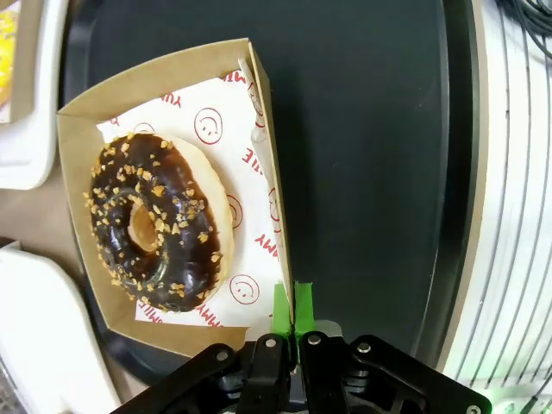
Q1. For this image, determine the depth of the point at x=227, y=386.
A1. ~9.1 centimetres

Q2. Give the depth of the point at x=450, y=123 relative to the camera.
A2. ~15.1 centimetres

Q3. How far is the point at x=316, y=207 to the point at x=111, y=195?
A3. ~11.0 centimetres

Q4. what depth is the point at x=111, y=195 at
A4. ~13.2 centimetres

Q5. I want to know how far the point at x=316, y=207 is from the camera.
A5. ~17.7 centimetres

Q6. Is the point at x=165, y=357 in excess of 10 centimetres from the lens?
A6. yes

